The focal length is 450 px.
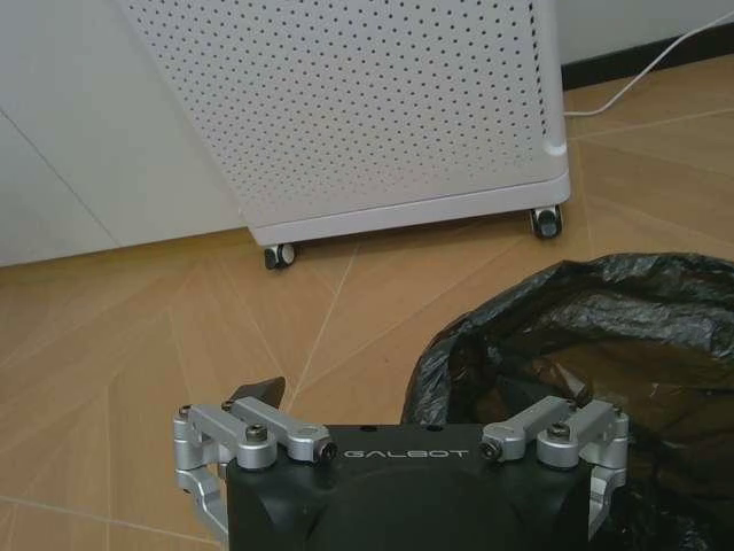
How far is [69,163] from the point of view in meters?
0.906

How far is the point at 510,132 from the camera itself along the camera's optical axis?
1.959 feet

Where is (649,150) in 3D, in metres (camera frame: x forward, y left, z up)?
(0.815, -0.516, 0.239)

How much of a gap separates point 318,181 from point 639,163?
572 mm

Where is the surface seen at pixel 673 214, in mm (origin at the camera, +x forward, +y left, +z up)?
(677, -465, 103)

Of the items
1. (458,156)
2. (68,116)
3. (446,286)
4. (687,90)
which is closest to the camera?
(458,156)

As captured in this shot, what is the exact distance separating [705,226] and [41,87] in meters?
1.097

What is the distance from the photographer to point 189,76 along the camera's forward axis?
0.671m

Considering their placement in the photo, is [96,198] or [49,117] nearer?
[49,117]

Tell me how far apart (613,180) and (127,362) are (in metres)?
0.959

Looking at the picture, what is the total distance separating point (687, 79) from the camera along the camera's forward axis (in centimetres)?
93.6

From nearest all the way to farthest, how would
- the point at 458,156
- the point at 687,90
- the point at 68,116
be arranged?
the point at 458,156
the point at 68,116
the point at 687,90

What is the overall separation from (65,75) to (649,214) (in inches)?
38.53

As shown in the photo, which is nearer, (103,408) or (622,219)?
(622,219)

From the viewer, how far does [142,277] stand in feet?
3.632

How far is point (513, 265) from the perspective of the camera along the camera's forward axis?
715mm

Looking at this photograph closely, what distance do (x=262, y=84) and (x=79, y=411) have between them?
0.649 meters

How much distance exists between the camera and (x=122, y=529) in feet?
1.957

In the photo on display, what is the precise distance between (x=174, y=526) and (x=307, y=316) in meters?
0.364

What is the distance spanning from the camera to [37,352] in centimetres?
101.1

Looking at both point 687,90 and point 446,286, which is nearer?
point 446,286

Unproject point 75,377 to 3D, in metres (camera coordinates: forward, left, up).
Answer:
(0.894, 0.579, -0.189)

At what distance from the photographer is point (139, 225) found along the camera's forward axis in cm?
98.4
